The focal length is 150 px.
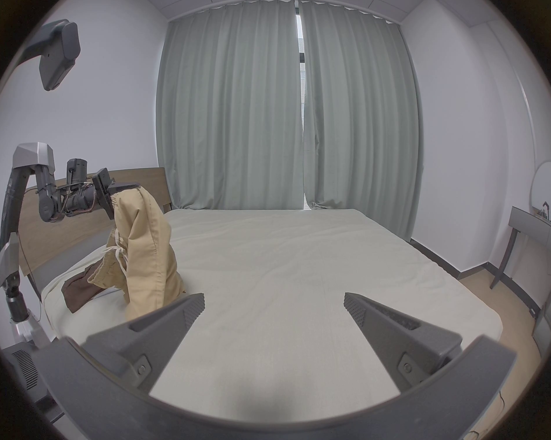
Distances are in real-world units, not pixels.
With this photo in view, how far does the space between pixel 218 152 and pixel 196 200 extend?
0.551 metres

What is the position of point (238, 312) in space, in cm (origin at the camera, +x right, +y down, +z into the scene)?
(-10.5, 26.1, 37.8)

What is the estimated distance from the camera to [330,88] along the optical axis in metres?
1.044

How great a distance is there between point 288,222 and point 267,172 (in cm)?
56.4

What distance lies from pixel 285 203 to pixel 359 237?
31.93 inches

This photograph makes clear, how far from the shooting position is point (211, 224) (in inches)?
41.32

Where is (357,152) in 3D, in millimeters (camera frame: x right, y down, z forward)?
(785, -645, 1270)

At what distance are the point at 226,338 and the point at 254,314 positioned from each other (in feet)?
0.330

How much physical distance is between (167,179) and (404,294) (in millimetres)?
1973

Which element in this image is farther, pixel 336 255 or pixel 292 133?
pixel 292 133

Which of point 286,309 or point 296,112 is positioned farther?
point 296,112

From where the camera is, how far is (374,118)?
3.703 feet

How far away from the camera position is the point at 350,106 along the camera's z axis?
3.622 feet

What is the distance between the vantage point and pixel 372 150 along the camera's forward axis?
1231 millimetres

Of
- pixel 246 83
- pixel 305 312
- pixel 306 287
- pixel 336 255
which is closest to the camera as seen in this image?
pixel 305 312

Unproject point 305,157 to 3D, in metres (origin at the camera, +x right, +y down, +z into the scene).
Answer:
(0.277, -0.568, 1.311)

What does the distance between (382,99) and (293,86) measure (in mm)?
885

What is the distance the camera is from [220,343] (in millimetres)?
285

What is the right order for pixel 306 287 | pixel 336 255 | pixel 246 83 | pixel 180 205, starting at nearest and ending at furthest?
pixel 306 287
pixel 336 255
pixel 246 83
pixel 180 205

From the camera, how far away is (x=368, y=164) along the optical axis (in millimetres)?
1287

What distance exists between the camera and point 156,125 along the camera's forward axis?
1.163 metres

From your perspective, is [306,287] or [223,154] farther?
[223,154]

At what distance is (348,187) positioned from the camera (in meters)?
1.386
